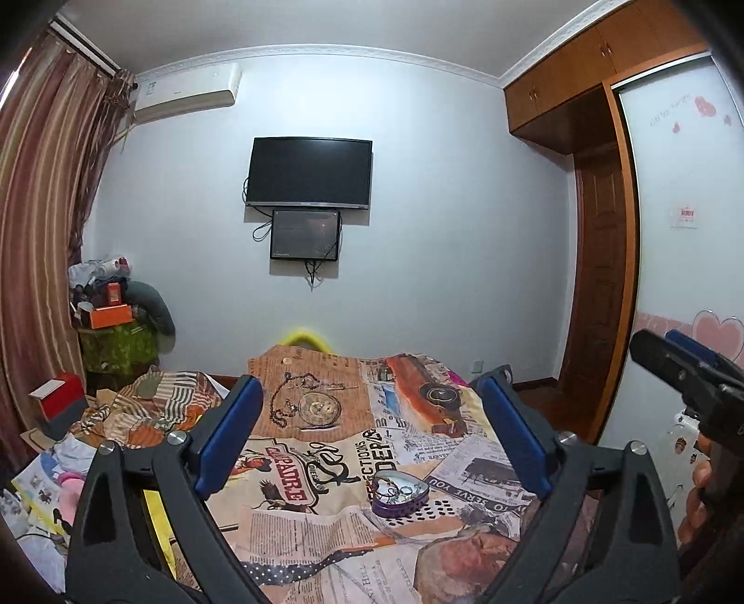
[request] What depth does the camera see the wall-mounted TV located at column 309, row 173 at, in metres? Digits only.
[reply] 1.51
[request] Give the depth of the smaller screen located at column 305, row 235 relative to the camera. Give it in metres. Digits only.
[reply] 1.55
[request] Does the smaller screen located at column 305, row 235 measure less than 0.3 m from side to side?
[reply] nope
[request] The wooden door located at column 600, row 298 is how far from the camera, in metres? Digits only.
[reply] 1.62
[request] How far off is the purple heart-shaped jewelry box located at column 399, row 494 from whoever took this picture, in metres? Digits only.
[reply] 0.40
